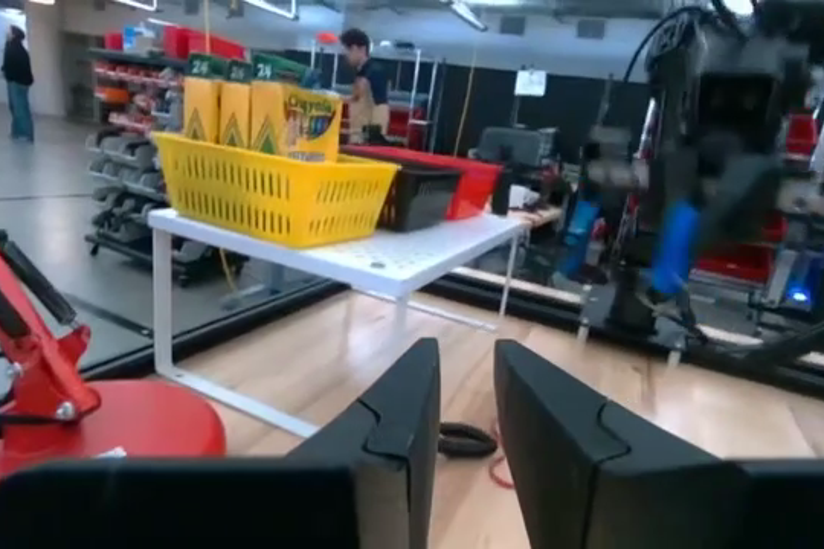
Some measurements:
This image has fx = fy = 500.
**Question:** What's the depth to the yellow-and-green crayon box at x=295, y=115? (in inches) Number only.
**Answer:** 13.6

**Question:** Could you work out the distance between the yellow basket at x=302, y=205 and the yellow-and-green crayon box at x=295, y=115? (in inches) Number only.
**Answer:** 3.0

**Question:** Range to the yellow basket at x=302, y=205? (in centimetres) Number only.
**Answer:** 31.5

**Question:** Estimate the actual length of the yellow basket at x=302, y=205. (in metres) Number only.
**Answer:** 0.158

